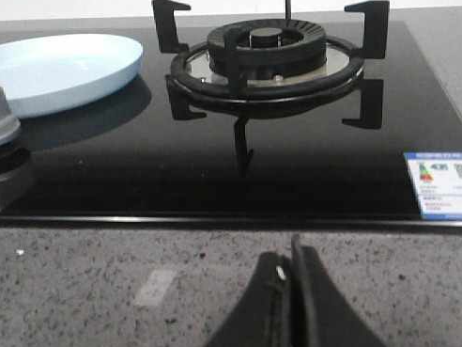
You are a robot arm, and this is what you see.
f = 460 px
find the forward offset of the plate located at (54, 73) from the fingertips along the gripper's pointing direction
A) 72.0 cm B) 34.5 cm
B
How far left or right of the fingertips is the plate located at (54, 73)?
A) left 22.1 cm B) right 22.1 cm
A
